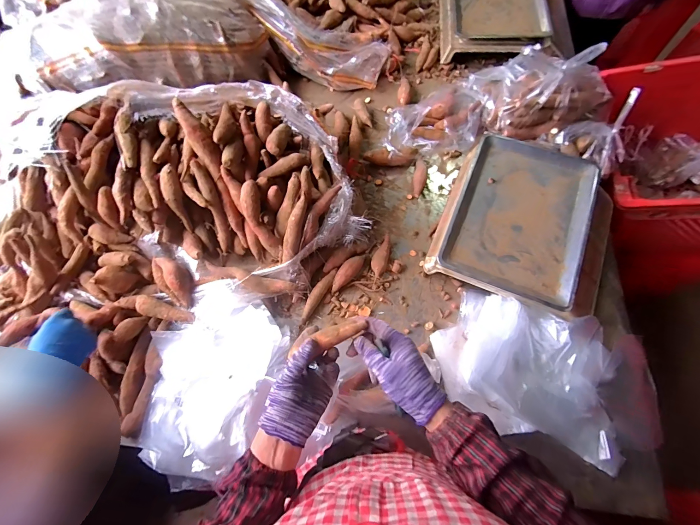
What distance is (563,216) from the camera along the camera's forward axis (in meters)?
0.61

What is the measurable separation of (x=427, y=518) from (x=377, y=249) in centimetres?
50.2

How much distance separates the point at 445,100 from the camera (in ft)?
2.48

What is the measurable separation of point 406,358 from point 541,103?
0.61 m

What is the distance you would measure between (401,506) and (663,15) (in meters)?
2.17

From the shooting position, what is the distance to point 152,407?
54.4 cm

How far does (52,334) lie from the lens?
1.681 ft

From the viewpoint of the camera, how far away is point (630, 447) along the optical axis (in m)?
0.55

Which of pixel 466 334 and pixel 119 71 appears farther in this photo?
pixel 119 71

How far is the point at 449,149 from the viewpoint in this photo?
2.541 feet

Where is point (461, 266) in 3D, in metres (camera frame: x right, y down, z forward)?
(0.210, 0.007, 0.593)

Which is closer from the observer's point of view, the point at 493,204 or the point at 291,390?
the point at 291,390

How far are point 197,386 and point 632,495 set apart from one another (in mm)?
761

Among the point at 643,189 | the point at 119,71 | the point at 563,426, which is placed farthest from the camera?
the point at 643,189

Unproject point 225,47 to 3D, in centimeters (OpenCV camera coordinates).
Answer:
(-29.6, -51.3, 74.8)

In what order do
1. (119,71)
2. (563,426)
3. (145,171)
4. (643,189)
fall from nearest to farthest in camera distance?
(563,426) < (145,171) < (119,71) < (643,189)

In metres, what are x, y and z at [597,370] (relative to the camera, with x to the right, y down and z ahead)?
(0.442, 0.193, 0.561)

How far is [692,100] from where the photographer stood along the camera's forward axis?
900 mm

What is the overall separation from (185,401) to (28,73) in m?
0.76

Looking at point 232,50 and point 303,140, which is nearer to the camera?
point 303,140

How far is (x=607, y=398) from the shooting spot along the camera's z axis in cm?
56.4

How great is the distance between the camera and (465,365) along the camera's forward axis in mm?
575

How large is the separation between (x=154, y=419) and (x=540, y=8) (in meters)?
1.27
